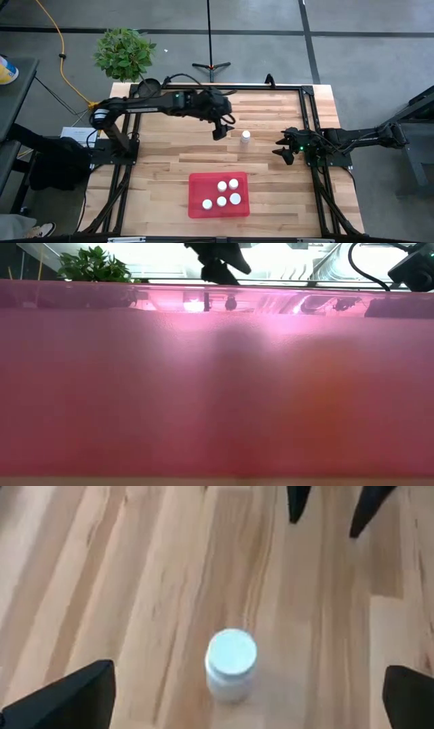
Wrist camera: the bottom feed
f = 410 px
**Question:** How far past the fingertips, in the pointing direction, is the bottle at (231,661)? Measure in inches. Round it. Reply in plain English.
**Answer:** The bottle at (231,661) lies ahead of the gripper tips, along the gripper axis, by 7 in.

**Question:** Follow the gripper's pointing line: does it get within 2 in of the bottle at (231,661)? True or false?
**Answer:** False

